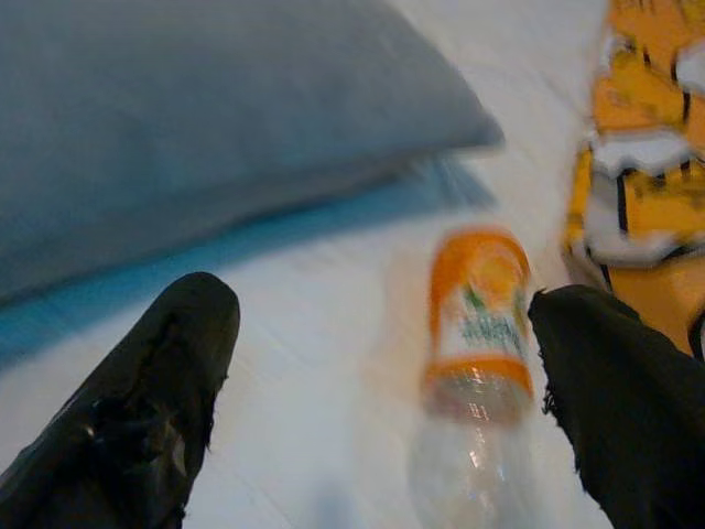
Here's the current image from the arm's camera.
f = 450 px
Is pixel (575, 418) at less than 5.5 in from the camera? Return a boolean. True
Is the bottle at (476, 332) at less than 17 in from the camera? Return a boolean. True
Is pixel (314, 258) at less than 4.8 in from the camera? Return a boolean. False
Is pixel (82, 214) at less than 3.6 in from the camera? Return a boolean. False
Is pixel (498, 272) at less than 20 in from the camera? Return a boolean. True
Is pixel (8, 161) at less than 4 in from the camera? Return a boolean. False
